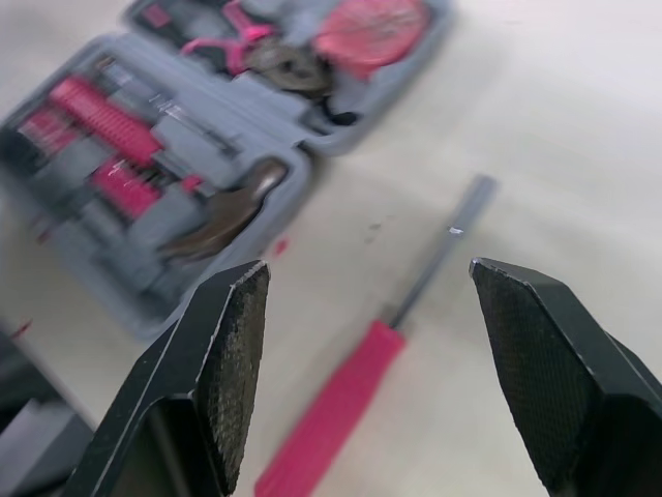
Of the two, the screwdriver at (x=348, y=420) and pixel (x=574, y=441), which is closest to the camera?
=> The nearer one is pixel (x=574, y=441).
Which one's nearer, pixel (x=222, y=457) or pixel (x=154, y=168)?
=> The closer one is pixel (x=222, y=457).
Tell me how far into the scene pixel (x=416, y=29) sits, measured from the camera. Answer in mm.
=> Roughly 223 millimetres from the viewpoint.
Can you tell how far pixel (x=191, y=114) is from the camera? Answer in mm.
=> Approximately 238 millimetres.
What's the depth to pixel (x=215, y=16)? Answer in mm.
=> Looks like 262 millimetres.
